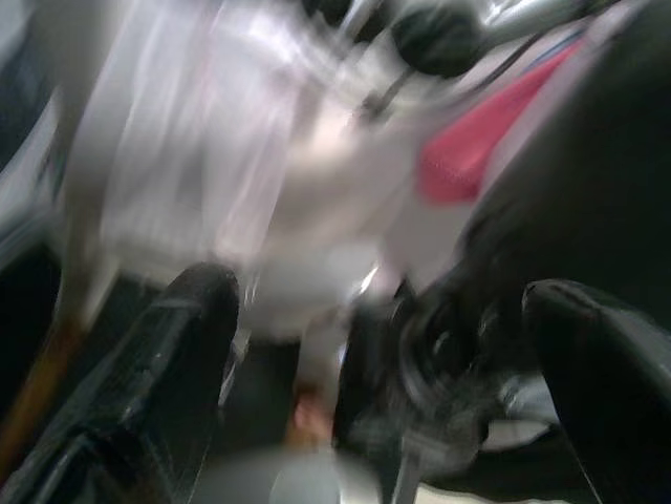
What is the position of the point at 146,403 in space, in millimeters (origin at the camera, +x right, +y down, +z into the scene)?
(-27, 21, 58)

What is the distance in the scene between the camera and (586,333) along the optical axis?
78 millimetres

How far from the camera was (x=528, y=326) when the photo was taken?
0.098 m

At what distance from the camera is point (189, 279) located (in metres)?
0.085

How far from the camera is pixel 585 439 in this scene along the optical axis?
80 millimetres

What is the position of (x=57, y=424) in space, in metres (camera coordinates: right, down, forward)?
(-0.040, 0.024, 0.059)

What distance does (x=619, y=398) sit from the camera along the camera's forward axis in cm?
7.3

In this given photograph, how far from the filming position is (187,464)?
0.076m

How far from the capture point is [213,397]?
9.0 centimetres

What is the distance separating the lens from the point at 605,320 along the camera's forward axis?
7.3 centimetres

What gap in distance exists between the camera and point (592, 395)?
80 millimetres
